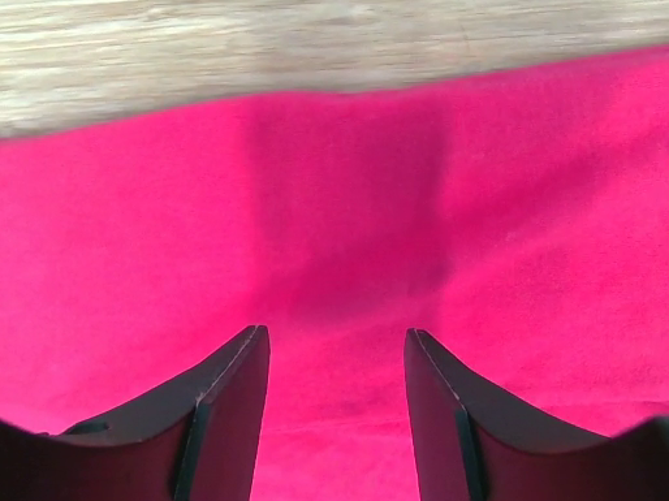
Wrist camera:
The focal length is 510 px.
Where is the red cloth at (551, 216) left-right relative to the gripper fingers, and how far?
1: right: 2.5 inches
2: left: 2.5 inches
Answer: 1
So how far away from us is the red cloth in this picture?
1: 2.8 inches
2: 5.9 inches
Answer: 2
